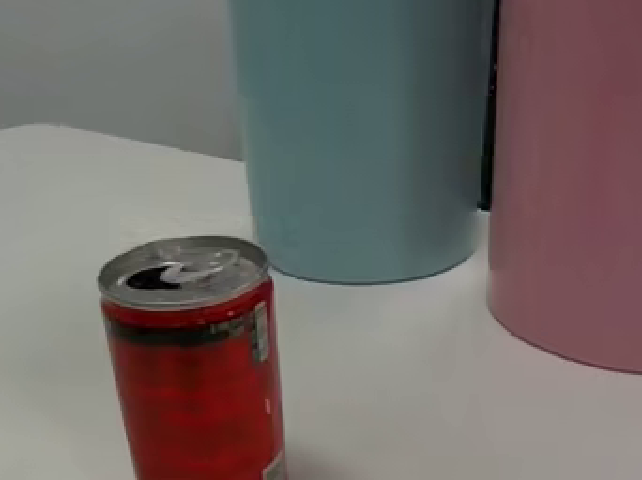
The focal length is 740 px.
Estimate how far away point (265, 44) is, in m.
0.40
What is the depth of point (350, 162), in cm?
41.2
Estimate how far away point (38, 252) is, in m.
0.54
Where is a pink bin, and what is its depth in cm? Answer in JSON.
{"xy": [607, 192], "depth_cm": 31.0}
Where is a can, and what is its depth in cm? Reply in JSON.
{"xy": [194, 349], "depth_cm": 20.6}
